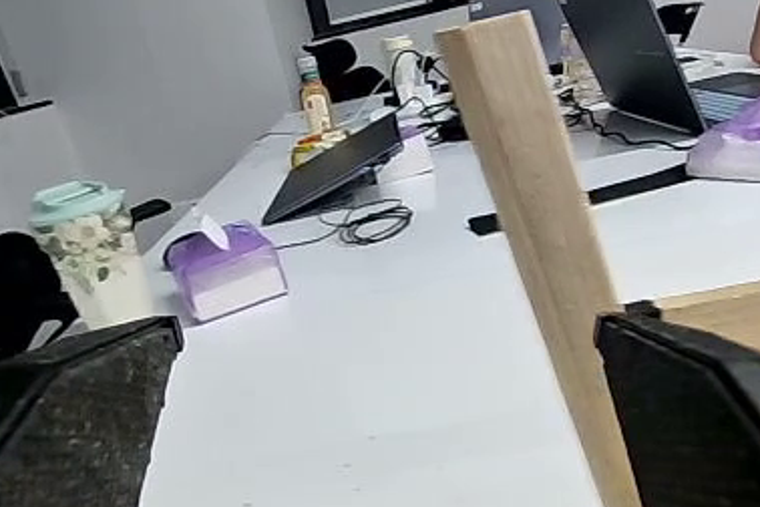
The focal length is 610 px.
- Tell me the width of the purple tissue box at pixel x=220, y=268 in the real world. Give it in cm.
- 10.0 cm
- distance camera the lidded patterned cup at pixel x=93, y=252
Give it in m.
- 0.534 m
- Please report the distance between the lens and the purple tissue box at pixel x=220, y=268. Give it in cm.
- 57.6 cm
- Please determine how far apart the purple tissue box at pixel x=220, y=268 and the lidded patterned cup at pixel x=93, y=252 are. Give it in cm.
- 11.0 cm
